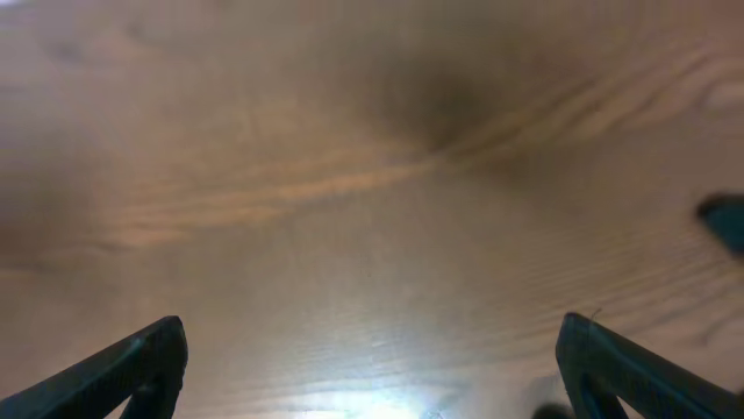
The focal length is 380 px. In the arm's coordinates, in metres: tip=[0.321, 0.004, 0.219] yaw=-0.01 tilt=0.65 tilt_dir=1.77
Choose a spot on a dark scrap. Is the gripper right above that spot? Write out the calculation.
Dark scrap: pixel (725, 221)
Spot straight below the gripper: (414, 304)
Gap right in the picture ~ 0.239 m
Gap up in the picture ~ 0.064 m
Picture right, in the arm's axes = (cos(yaw), sin(yaw)) = (cos(-0.01), sin(-0.01)) = (1.000, -0.010)
Picture up, in the arm's axes = (-sin(yaw), cos(yaw)) = (0.010, 1.000)
Move = gap right * picture right + gap up * picture up = 0.239 * (1.000, -0.010) + 0.064 * (0.010, 1.000) = (0.240, 0.062) m
Target = tip + move = (0.321, 0.004) + (0.240, 0.062) = (0.561, 0.066) m
Length of the move = sqrt(0.240**2 + 0.062**2) = 0.248 m
Lined up (within 0.02 m)? 0.248 >= 0.02, so no
